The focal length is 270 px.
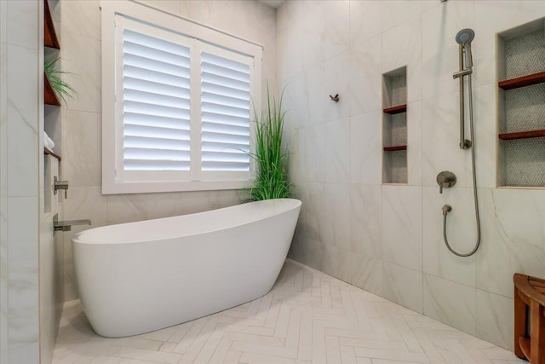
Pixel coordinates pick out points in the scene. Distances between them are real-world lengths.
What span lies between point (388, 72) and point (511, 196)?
113 cm

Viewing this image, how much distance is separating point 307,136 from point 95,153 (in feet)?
6.25

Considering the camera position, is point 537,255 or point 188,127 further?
point 188,127

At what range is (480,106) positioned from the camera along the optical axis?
149 cm

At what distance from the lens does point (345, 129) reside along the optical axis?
235 cm

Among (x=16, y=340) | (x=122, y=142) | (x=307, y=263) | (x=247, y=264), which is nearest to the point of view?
(x=16, y=340)

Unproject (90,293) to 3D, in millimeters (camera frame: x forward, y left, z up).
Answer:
(1445, 987, -605)

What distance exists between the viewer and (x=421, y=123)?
1.79 m

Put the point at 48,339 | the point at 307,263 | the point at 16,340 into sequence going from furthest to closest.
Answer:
the point at 307,263
the point at 48,339
the point at 16,340

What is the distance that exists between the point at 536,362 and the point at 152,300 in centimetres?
185

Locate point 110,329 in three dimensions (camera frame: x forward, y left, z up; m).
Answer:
(1.53, 0.93, -0.84)

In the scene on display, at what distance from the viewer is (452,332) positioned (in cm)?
160

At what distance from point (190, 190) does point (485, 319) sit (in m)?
2.36

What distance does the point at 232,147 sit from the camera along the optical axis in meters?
2.86

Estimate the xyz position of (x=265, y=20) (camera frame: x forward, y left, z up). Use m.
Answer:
(3.12, 0.08, 1.90)

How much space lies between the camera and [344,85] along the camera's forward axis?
7.72 ft

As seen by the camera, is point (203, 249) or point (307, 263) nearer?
point (203, 249)

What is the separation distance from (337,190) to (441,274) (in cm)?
102

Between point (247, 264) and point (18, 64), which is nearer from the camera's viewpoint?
point (18, 64)

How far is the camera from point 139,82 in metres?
2.29

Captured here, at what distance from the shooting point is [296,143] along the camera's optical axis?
9.53 ft

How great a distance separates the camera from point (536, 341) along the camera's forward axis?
110 centimetres

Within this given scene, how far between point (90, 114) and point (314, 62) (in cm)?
206
